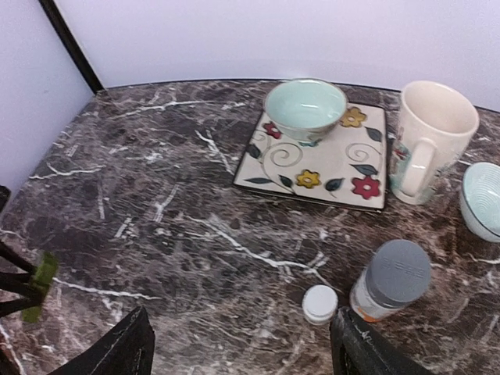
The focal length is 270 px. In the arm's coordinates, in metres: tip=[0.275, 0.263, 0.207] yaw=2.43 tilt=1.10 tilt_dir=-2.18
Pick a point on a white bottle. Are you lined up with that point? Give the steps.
White bottle: pixel (319, 303)
Spot straight below the gripper: (281, 347)
Error right in the image: about 0.040 m
Error up in the image: about 0.035 m
Image right, in the arm's axes = (cos(yaw), sin(yaw)) = (cos(2.43), sin(2.43)) = (-0.757, 0.653)
Image up, in the arm's axes = (-sin(yaw), cos(yaw)) = (-0.653, -0.757)
Move = error right * image right + error up * image up = 0.040 * (-0.757, 0.653) + 0.035 * (-0.653, -0.757) = (-0.053, 0.000) m
New position = tip + move = (0.275, 0.263) + (-0.053, 0.000) = (0.222, 0.263) m
Length of the move = sqrt((-0.053)^2 + 0.000^2) = 0.053 m
Lined up (within 0.02 m)? 0.053 >= 0.02, so no
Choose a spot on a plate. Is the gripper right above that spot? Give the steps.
Plate: pixel (336, 168)
Spot straight below the gripper: (281, 347)
Error right in the image: about 0.095 m
Error up in the image: about 0.224 m
Image right, in the arm's axes = (cos(yaw), sin(yaw)) = (cos(2.43), sin(2.43)) = (-0.757, 0.653)
Image up, in the arm's axes = (-sin(yaw), cos(yaw)) = (-0.653, -0.757)
Move = error right * image right + error up * image up = 0.095 * (-0.757, 0.653) + 0.224 * (-0.653, -0.757) = (-0.218, -0.108) m
New position = tip + move = (0.275, 0.263) + (-0.218, -0.108) = (0.057, 0.155) m
Length of the move = sqrt((-0.218)^2 + (-0.108)^2) = 0.243 m
Lined up (within 0.02 m)? 0.243 >= 0.02, so no
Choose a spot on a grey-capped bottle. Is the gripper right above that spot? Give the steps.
Grey-capped bottle: pixel (393, 280)
Spot straight below the gripper: (281, 347)
Error right in the image: about 0.095 m
Error up in the image: about 0.033 m
Image right, in the arm's axes = (cos(yaw), sin(yaw)) = (cos(2.43), sin(2.43)) = (-0.757, 0.653)
Image up, in the arm's axes = (-sin(yaw), cos(yaw)) = (-0.653, -0.757)
Move = error right * image right + error up * image up = 0.095 * (-0.757, 0.653) + 0.033 * (-0.653, -0.757) = (-0.093, 0.037) m
New position = tip + move = (0.275, 0.263) + (-0.093, 0.037) = (0.182, 0.300) m
Length of the move = sqrt((-0.093)^2 + 0.037^2) = 0.100 m
Lined up (within 0.02 m)? 0.100 >= 0.02, so no
